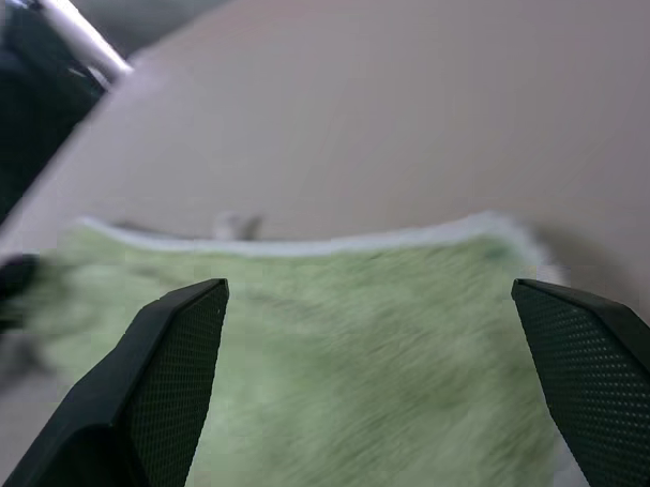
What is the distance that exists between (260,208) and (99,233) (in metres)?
0.217

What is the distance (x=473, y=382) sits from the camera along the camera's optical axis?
0.140 meters

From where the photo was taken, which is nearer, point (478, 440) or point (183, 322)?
point (183, 322)

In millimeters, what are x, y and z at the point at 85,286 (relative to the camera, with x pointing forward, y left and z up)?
(344, 196, -35)

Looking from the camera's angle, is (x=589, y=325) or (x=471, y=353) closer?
(x=589, y=325)

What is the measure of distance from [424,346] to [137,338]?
11.3cm

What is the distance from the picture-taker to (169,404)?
0.067 m

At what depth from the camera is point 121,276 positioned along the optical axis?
12.70 inches

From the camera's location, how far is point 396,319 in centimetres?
16.9

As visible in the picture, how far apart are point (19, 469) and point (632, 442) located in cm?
8.5

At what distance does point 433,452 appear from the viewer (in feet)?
0.445

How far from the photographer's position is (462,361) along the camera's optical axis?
14.6 cm

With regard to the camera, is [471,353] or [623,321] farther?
[471,353]

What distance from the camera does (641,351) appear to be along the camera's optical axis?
0.065 metres

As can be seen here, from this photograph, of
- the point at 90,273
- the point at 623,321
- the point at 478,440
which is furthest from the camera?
the point at 90,273

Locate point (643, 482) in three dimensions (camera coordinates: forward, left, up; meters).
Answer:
(0.061, -0.047, -0.035)

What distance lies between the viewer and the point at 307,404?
17.0cm

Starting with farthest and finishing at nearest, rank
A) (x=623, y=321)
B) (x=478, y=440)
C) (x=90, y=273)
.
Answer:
(x=90, y=273)
(x=478, y=440)
(x=623, y=321)

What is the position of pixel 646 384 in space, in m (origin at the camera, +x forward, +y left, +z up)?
(0.060, -0.047, -0.021)

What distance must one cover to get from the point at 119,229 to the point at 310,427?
0.309m

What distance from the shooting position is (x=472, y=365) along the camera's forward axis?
0.143 metres

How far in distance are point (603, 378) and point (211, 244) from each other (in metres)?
0.244
